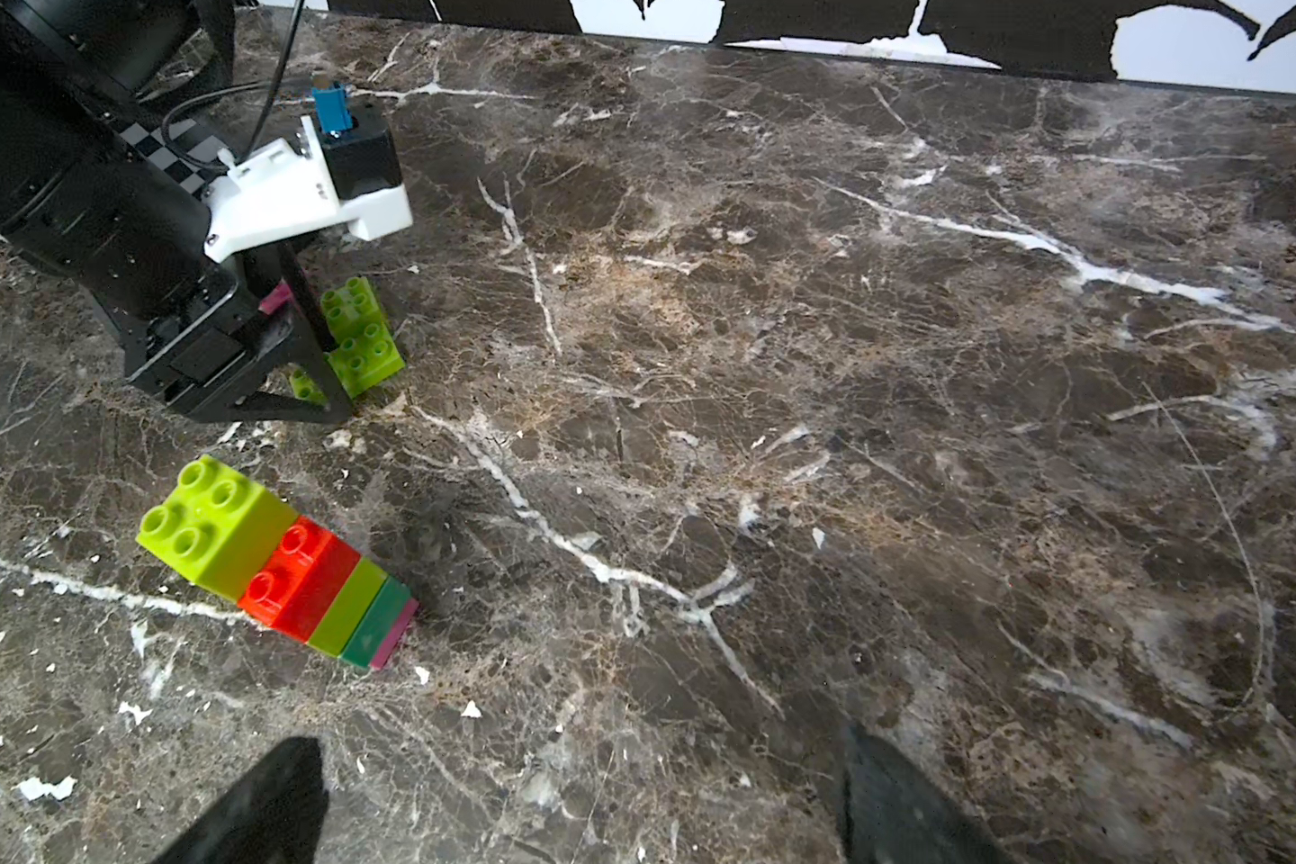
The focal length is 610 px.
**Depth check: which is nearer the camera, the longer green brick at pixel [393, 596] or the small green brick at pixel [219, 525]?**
The small green brick.

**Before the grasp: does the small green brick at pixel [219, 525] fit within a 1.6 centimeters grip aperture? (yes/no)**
No.

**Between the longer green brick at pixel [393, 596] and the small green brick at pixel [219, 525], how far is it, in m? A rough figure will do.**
0.08 meters.

